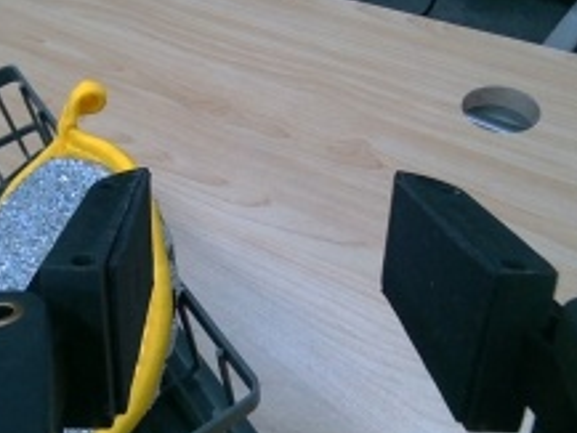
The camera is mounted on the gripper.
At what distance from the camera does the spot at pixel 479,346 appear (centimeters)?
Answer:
8.0 cm.
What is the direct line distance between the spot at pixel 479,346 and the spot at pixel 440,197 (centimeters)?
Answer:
2.7 cm.
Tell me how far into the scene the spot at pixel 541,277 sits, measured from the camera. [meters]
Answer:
0.076 m.
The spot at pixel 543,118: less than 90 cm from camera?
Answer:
Yes.
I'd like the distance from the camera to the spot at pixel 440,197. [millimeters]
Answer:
98 mm.
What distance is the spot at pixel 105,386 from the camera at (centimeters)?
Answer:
7.6 cm.
